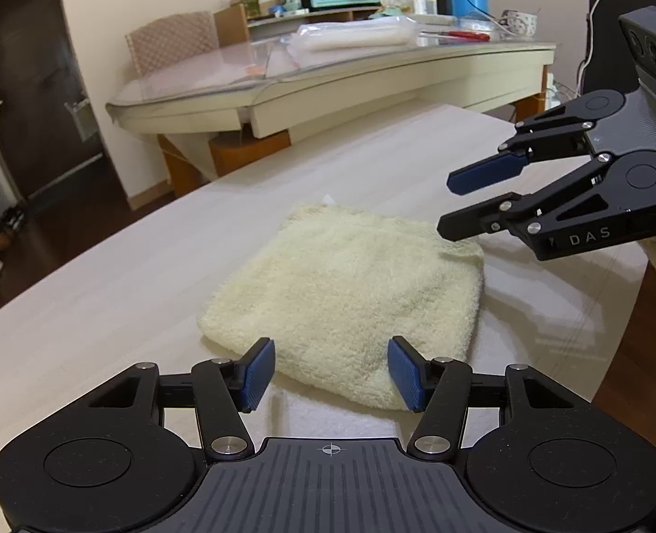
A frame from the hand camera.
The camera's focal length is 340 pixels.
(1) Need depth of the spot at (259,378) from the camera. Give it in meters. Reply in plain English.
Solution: The depth of the spot at (259,378) is 0.115 meters.
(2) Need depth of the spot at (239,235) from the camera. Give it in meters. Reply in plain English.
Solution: The depth of the spot at (239,235) is 0.277 meters.
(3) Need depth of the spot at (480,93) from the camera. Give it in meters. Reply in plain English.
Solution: The depth of the spot at (480,93) is 0.576 meters.
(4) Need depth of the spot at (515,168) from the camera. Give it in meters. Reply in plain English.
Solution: The depth of the spot at (515,168) is 0.190 meters.
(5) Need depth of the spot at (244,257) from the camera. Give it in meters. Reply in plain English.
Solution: The depth of the spot at (244,257) is 0.254 meters.
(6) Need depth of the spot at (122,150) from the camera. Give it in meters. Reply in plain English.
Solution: The depth of the spot at (122,150) is 1.453 meters.
